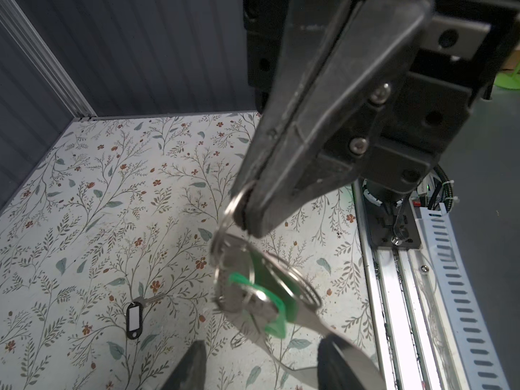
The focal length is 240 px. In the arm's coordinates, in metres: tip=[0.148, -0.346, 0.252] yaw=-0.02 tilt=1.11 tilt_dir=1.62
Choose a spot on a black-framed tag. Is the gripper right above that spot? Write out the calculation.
Black-framed tag: at (134, 312)
Going straight down, the gripper lands at: (287, 388)
Gap right in the picture ≈ -0.216 m
Gap up in the picture ≈ 0.091 m
Picture right, in the arm's axes = (cos(yaw), sin(yaw)) = (cos(-0.02), sin(-0.02)) = (1.000, -0.020)
Picture up, in the arm's axes = (-sin(yaw), cos(yaw)) = (0.020, 1.000)
Move = gap right · picture right + gap up · picture up = -0.216 · (1.000, -0.020) + 0.091 · (0.020, 1.000) = (-0.214, 0.095) m
Target = tip + move = (0.148, -0.346) + (-0.214, 0.095) = (-0.066, -0.251) m
Length of the move = √((-0.214)² + 0.095²) = 0.234 m
Lined up (within 0.02 m)? 0.234 ≥ 0.02, so no
